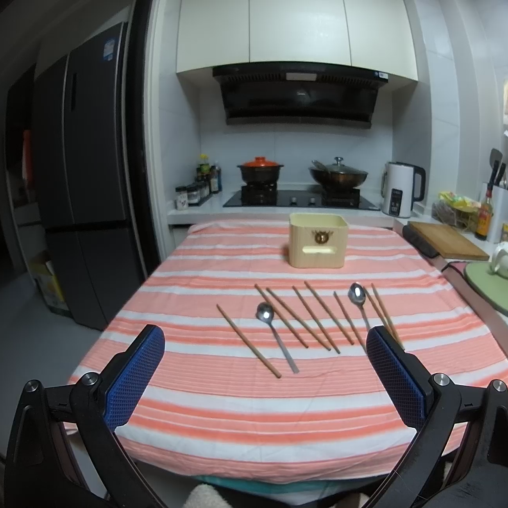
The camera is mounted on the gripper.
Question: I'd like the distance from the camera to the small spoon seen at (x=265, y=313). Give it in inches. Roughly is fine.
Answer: 19 inches

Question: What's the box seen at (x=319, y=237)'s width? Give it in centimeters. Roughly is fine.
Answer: 16 centimeters

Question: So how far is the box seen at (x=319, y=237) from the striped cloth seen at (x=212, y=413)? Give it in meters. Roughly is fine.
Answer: 0.50 meters

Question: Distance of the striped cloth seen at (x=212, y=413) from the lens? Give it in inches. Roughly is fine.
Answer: 11 inches

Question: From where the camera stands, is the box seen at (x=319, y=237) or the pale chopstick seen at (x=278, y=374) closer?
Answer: the pale chopstick

